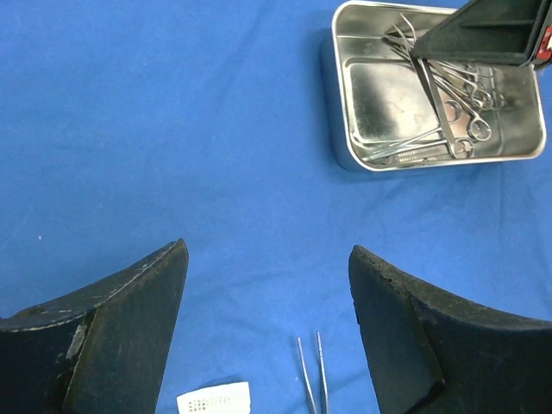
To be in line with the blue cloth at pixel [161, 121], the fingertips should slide 9.4 centimeters to the left.
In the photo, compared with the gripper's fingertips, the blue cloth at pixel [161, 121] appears higher.
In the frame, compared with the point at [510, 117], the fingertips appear lower.
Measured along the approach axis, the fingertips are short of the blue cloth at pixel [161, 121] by 16.6 centimeters.
